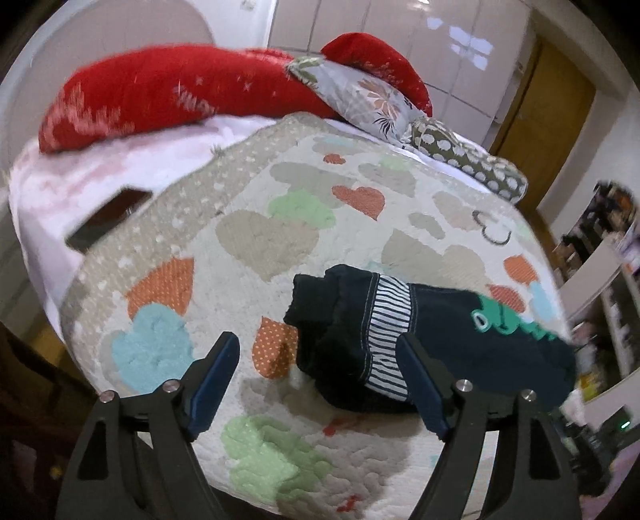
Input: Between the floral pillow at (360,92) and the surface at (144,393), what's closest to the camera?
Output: The surface at (144,393) sits closer.
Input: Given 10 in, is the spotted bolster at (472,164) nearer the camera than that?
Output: no
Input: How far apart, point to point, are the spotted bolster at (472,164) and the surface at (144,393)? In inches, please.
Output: Approximately 34.1 in.
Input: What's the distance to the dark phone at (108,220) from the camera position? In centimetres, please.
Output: Approximately 25.9 cm.
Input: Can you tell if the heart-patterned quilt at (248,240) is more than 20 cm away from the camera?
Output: yes
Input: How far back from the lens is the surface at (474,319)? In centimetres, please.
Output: Roughly 24.2 cm from the viewpoint.
